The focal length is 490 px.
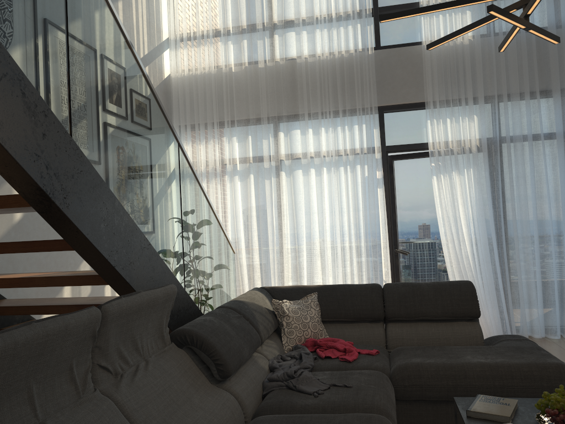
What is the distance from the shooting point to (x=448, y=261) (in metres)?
4.81

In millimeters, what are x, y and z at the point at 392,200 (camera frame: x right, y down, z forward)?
(1239, -128, 5534)

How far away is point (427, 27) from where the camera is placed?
16.6 feet

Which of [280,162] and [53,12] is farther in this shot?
[280,162]

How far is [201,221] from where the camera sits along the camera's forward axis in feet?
10.5

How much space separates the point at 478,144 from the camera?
5033mm

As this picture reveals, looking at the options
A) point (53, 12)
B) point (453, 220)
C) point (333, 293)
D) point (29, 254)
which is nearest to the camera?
point (53, 12)

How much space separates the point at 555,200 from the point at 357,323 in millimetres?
2746

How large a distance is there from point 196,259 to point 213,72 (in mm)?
3025

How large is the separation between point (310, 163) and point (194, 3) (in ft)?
7.52

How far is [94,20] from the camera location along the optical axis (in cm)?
208

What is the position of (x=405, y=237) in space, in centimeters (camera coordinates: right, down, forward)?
(139, 29, 552)

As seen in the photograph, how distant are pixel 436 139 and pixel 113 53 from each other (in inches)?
143

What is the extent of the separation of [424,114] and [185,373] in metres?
4.17

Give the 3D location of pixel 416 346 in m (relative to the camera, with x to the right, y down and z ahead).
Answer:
(0.88, 0.88, 3.22)

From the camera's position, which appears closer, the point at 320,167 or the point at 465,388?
the point at 465,388

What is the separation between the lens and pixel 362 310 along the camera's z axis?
11.5 ft

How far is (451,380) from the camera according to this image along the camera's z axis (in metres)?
2.68

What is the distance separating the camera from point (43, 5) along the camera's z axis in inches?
69.3

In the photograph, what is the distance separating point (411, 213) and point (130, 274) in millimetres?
3957

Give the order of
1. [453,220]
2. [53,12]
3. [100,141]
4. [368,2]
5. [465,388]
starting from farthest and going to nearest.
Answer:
[368,2]
[453,220]
[465,388]
[100,141]
[53,12]

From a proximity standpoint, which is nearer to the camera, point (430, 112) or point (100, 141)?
point (100, 141)

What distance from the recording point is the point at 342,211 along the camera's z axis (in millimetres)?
5312
